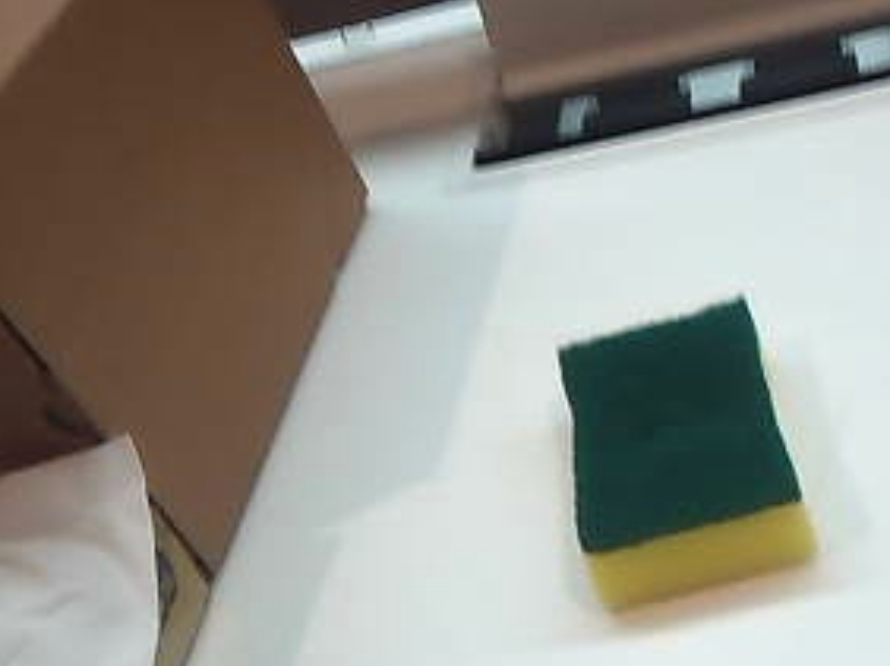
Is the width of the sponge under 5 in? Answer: Yes
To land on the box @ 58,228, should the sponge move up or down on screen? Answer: Up
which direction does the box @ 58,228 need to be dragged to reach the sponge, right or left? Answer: Right
